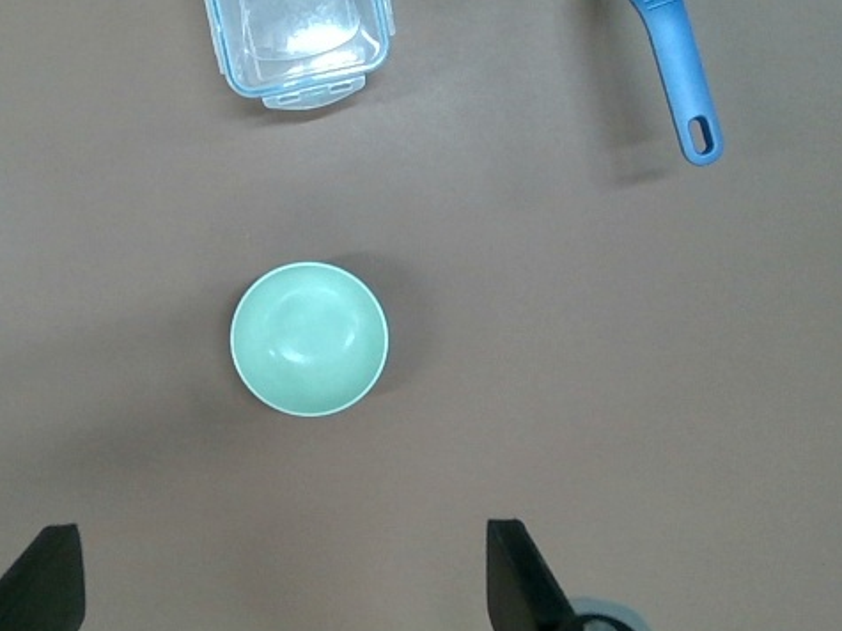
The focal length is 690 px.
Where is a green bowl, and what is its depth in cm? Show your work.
Pixel: (311, 339)
Endpoints: (229, 340), (389, 340)
Size in pixels = 389 - 229 = 160 px
Actual size ≈ 13.8 cm
Depth = focal length × actual size / size in pixels = 690 × 13.8 / 160 = 59.5 cm
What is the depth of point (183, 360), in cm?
65.1
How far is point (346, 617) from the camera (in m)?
0.671
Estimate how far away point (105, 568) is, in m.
0.679
